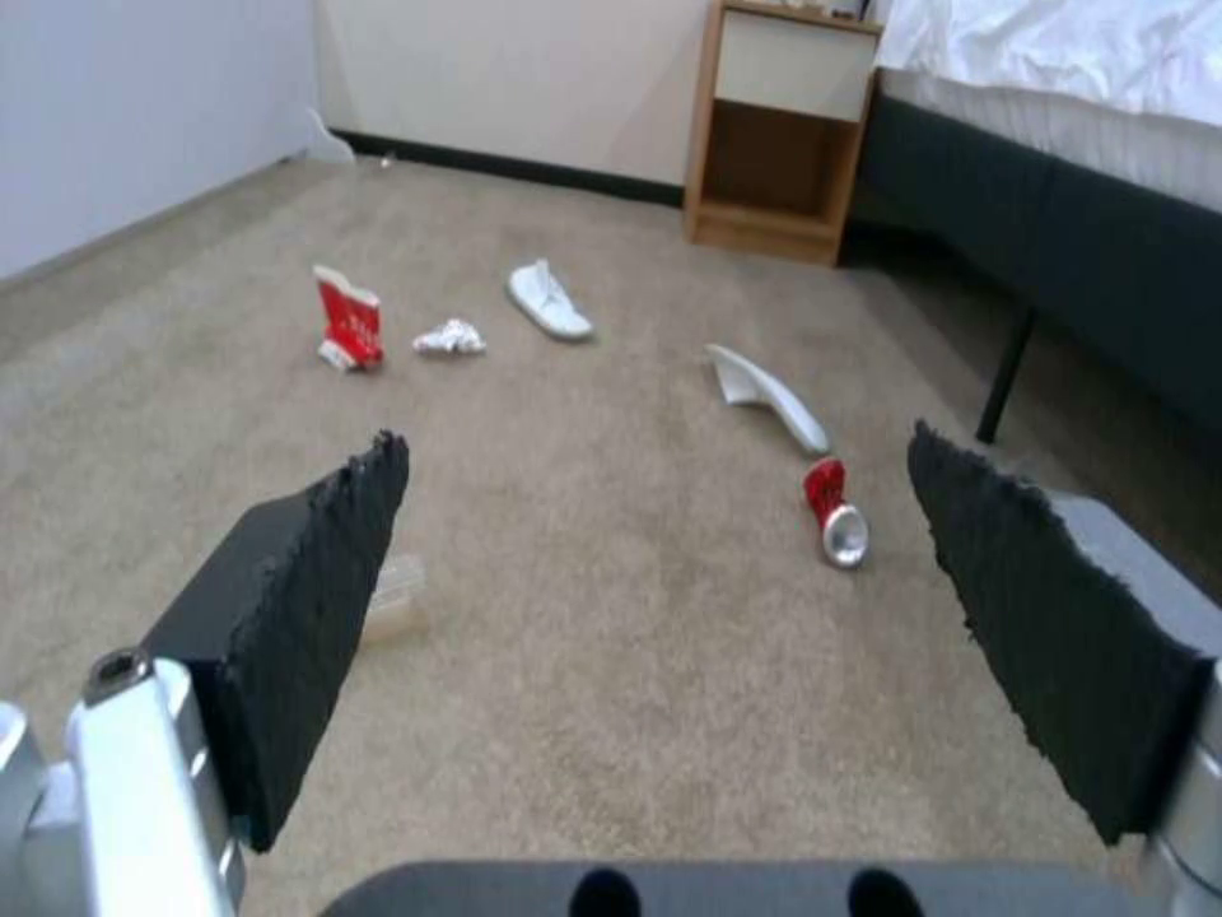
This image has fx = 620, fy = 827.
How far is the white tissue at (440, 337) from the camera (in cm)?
97.3
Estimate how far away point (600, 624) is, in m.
0.611
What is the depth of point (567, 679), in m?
0.557
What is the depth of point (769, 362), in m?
1.131
